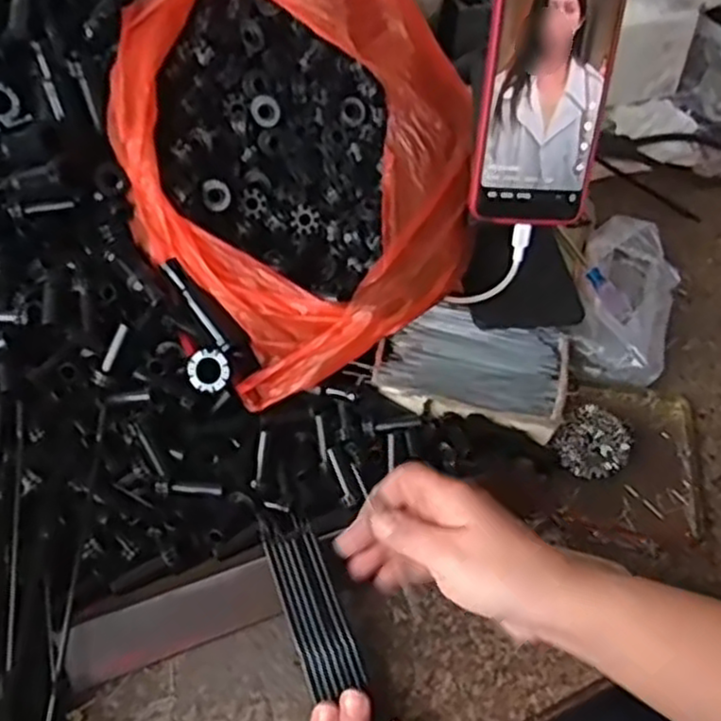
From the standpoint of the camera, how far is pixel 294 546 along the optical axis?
0.406 meters

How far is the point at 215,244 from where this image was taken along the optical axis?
0.462m

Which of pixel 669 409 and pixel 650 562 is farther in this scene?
pixel 669 409

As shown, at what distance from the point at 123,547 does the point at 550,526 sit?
0.258m

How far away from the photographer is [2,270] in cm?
47.0

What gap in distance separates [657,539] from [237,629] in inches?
10.62

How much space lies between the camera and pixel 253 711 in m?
0.390

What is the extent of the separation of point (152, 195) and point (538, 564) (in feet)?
1.012

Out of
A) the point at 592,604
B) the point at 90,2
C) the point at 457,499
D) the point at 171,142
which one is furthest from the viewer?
the point at 90,2

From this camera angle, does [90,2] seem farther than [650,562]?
Yes

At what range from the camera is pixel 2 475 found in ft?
1.329

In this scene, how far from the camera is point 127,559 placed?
1.384 feet

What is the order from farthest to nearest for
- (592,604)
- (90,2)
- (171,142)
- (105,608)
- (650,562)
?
1. (90,2)
2. (171,142)
3. (650,562)
4. (105,608)
5. (592,604)

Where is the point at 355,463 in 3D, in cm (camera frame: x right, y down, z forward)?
(-0.2, 6.4, 45.6)

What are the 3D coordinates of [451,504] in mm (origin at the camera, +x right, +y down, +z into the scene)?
(45, 71, 357)

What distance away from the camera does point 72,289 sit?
0.467 metres

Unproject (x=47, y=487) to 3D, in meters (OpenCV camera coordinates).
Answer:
(-0.168, 0.070, 0.414)

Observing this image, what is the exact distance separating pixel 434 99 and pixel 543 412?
0.213 metres

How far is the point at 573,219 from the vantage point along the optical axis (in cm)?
49.0

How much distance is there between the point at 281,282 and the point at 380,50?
0.497 feet

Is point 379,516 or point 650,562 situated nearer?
point 379,516

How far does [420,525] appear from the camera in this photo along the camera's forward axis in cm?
36.3

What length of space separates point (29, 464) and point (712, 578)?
16.22 inches
